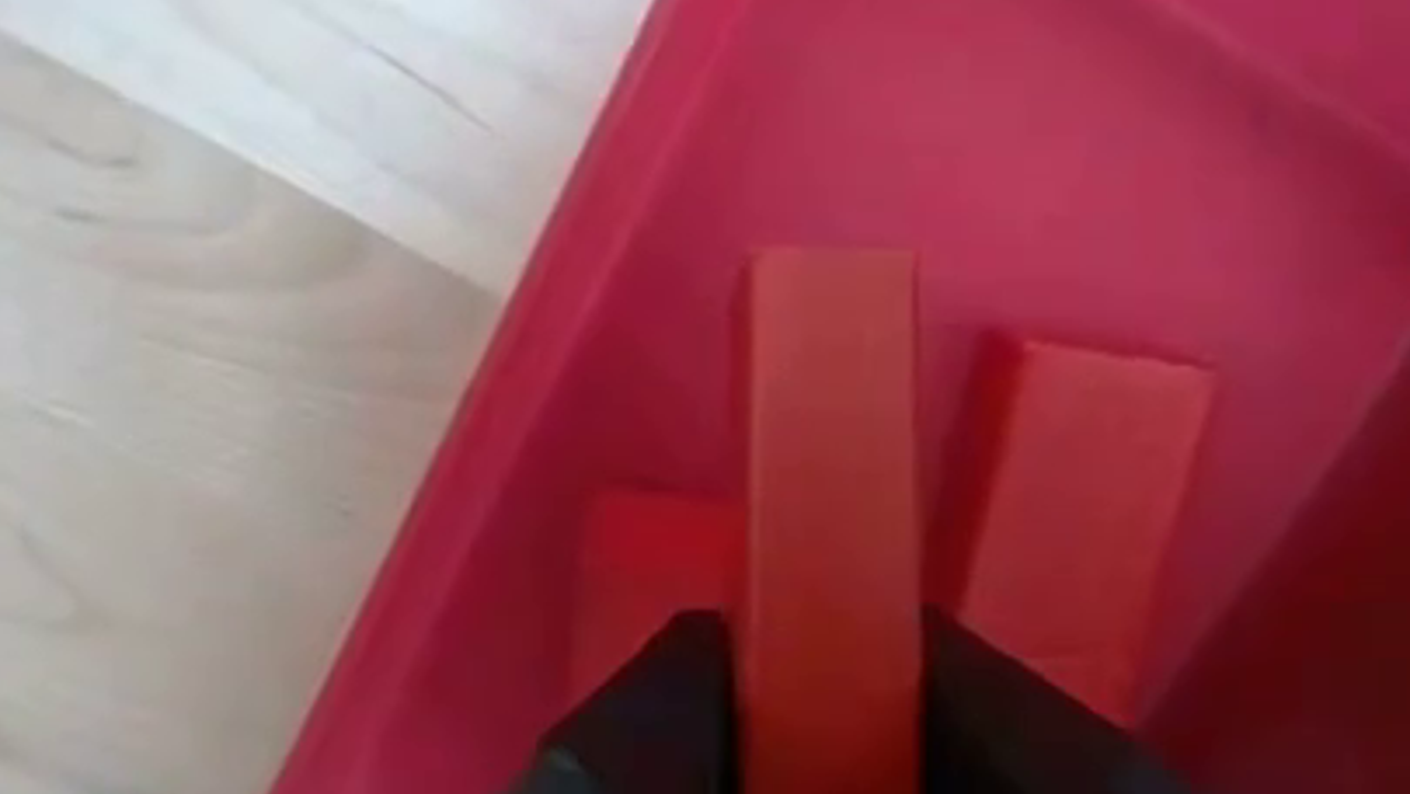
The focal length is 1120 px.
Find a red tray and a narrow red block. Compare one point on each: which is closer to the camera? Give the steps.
Red tray: pixel (1303, 102), depth ≈ 15.4 cm
Narrow red block: pixel (833, 506), depth ≈ 8.3 cm
Depths: 8.3 < 15.4
Answer: narrow red block
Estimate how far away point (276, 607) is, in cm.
17.1
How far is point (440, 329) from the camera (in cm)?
16.0
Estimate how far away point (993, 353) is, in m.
0.158
